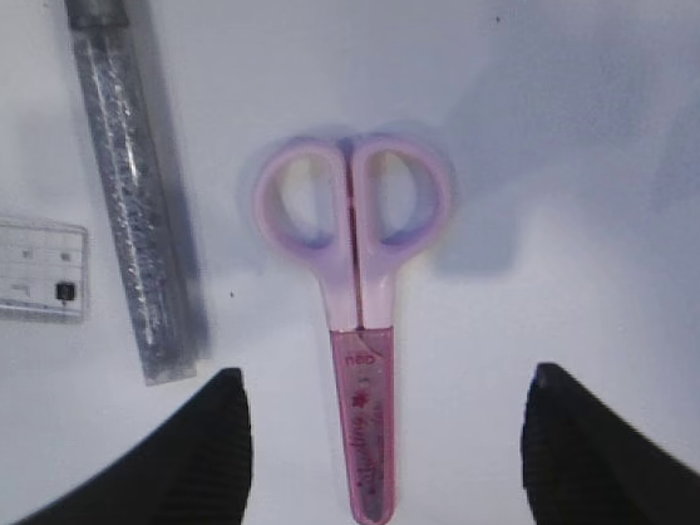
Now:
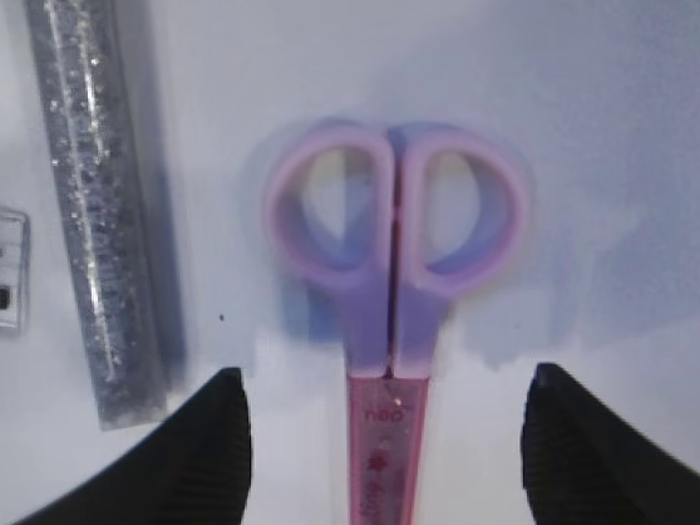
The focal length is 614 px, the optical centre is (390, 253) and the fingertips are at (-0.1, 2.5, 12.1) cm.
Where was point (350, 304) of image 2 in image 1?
[324, 274]
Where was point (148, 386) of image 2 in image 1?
[180, 348]
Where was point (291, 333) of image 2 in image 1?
[284, 302]
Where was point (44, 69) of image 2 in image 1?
[94, 120]
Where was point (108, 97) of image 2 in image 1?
[138, 136]
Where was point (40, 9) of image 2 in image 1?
[90, 80]
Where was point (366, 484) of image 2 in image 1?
[353, 419]
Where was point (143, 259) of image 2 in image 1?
[170, 250]
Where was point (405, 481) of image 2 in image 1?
[384, 412]
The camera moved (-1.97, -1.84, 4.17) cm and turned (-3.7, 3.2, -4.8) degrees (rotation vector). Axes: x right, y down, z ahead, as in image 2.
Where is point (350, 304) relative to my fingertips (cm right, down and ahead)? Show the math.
In image 1: (324, 274)
Lens distortion: small
Without the rotation = (324, 274) rotated by (3.7, -3.2, 4.8) degrees = (289, 227)
Shift in y = 227 - 304 = -77 px
Pixels from centre = 227 - 253 = -26 px
Depth = (focal length * move down - pixels from centre * move ahead) / shift = (614 * (-1.84) - (-26) * 4.17) / (-77) = (-1129.76 - (-108.42)) / (-77) = -1021.34 / (-77) = 13.3 cm
Right of the camera = (x - centre x) * depth / focal length = (350 - 390) * 13.3 / 614 = -0.9 cm
Down from the camera = (y - centre y) * depth / focal length = (304 - 253) * 13.3 / 614 = 1.1 cm
From the fingertips = (right, down, depth) - fingertips = (-0.9, 1.1, 13.3) - (-0.1, 2.5, 12.1) = (-0.8, -1.4, 1.2) cm
Between the fingers? no
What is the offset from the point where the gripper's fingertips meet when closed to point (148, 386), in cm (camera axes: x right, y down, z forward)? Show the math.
In image 1: (180, 348)
Lens distortion: small
Without the rotation = (180, 348) rotated by (3.7, -3.2, 4.8) degrees = (137, 290)
Shift in y = 290 - 386 = -96 px
Pixels from centre = 290 - 253 = 37 px
Depth = (focal length * move down - pixels from centre * move ahead) / shift = (614 * (-1.84) - 37 * 4.17) / (-96) = (-1129.76 - 154.29) / (-96) = -1284.05 / (-96) = 13.4 cm
Right of the camera = (x - centre x) * depth / focal length = (148 - 390) * 13.4 / 614 = -5.3 cm
Down from the camera = (y - centre y) * depth / focal length = (386 - 253) * 13.4 / 614 = 2.9 cm
From the fingertips = (right, down, depth) - fingertips = (-5.3, 2.9, 13.4) - (-0.1, 2.5, 12.1) = (-5.2, 0.4, 1.3) cm
Between the fingers? no
